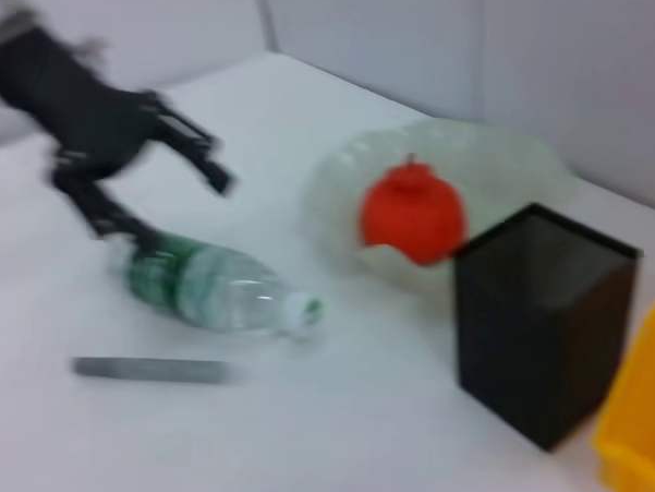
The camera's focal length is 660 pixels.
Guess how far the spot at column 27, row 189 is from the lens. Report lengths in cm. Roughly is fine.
I'd estimate 73 cm.
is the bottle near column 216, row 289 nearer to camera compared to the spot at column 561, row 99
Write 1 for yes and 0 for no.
1
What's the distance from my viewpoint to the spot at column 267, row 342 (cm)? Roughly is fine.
Around 49 cm.
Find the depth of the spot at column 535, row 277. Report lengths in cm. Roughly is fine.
About 35 cm.
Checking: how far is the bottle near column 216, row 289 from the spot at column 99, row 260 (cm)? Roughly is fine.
The distance is about 18 cm.
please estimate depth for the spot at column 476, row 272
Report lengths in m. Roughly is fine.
Approximately 0.35 m.
